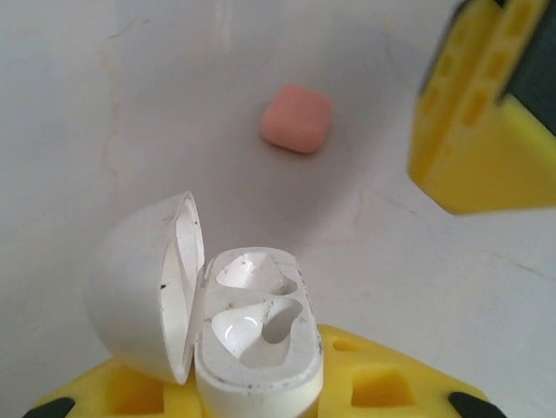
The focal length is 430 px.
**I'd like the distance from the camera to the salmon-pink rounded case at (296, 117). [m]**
~0.290 m

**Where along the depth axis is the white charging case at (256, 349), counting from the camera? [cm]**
~7.0 cm

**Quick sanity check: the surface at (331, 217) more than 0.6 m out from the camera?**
No

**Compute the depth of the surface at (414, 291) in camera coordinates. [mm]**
~241 mm

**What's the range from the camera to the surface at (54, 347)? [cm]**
~18.1 cm

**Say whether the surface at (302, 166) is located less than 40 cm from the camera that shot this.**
Yes

